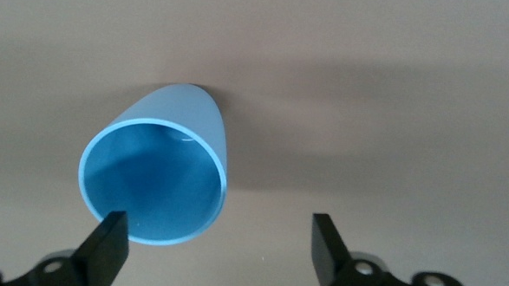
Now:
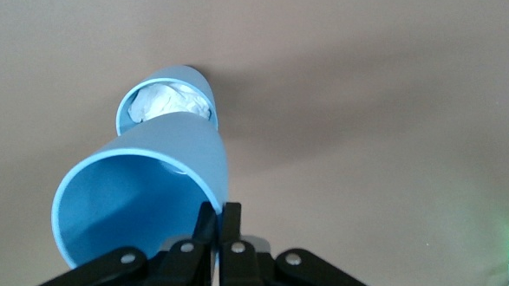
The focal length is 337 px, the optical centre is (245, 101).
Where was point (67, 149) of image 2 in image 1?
out of view
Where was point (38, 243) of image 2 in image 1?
out of view
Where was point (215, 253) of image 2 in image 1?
on the gripper
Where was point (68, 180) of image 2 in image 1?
moved
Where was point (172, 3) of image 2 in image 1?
out of view
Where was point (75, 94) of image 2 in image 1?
out of view
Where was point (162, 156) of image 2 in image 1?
moved
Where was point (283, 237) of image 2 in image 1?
out of view
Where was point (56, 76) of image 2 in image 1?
out of view
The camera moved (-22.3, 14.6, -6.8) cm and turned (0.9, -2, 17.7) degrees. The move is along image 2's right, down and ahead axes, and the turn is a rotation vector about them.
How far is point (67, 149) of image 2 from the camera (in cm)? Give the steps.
In image 1: out of view, so can't triangulate
Estimated depth ≈ 36.9 cm
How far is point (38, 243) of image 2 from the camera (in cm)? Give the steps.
In image 1: out of view, so can't triangulate
Estimated depth ≈ 40.3 cm
